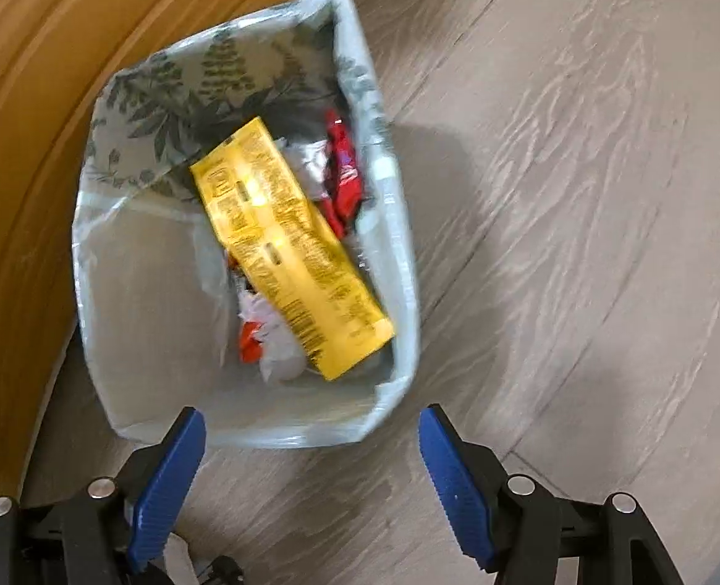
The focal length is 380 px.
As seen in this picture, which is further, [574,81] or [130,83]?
[574,81]

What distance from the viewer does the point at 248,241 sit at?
335 millimetres

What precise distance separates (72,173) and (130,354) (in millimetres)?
218

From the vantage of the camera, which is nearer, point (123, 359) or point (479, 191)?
point (123, 359)

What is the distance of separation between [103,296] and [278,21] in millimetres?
245

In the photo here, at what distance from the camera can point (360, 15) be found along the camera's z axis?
1.456ft

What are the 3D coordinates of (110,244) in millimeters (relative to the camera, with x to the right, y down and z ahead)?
(-198, -42, 256)

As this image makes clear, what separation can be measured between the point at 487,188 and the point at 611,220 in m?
0.153

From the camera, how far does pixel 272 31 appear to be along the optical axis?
8.96 inches

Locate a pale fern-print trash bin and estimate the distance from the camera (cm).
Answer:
(143, 336), 26.7 cm

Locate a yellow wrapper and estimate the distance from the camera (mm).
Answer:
(285, 250), 330 mm

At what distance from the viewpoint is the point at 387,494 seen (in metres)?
0.380

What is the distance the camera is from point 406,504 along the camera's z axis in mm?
375

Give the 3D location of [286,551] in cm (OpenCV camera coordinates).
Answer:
(-8.5, 33.0, 39.5)

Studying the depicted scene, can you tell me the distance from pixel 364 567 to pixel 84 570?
0.443 meters

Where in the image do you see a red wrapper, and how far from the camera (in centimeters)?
[344,170], 32.8 centimeters

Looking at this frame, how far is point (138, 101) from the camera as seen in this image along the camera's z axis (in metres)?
0.276

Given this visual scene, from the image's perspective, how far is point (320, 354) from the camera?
32.1 centimetres

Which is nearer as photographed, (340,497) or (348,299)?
(348,299)

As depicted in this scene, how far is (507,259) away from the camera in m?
0.375
